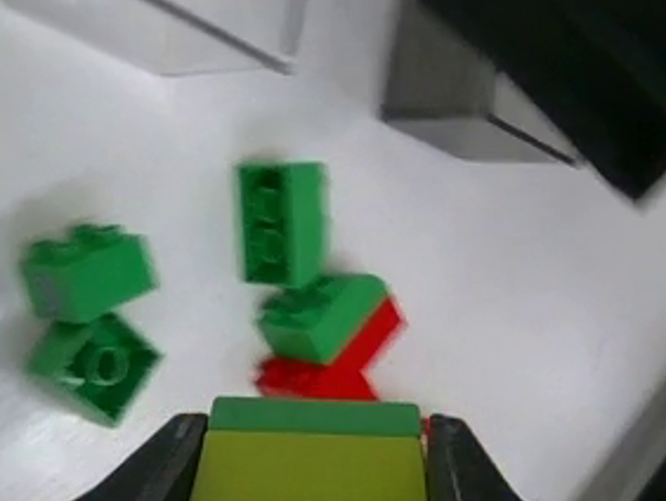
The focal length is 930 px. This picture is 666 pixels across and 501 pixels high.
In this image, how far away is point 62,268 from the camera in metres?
0.29

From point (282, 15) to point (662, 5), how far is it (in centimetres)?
19.9

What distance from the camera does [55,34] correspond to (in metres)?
0.32

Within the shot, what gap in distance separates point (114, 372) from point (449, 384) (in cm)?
22.0

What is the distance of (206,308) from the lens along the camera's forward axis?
366mm

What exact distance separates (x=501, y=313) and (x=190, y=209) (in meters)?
0.22

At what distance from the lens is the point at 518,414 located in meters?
0.53

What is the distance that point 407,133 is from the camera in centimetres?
44.3

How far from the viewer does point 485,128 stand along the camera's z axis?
400 millimetres

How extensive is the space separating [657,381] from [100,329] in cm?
48.1

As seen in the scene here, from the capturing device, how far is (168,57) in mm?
319

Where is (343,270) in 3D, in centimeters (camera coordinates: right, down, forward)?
(0.5, 1.0, 42.1)

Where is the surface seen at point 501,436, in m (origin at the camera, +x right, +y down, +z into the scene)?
(0.096, 0.106, 0.521)

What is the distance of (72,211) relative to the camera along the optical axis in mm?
323

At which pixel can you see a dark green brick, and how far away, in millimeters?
(312, 417), 135 millimeters

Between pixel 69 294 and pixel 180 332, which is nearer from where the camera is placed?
pixel 69 294

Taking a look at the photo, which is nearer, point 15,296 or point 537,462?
point 15,296

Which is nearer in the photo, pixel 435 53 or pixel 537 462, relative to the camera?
pixel 435 53
